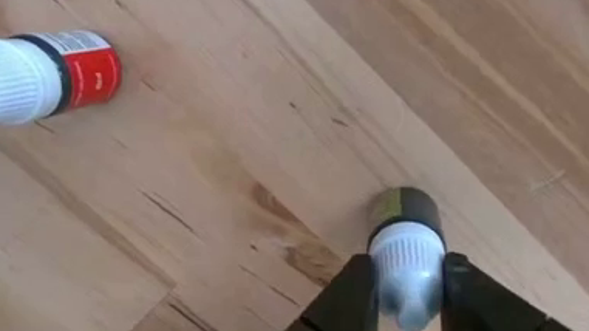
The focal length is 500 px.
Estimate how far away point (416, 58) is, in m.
0.121
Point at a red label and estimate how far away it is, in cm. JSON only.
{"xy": [93, 65], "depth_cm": 11.9}
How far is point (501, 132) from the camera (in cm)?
12.5
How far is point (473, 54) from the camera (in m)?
0.119
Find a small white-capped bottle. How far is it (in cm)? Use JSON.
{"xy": [23, 78], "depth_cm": 10.1}
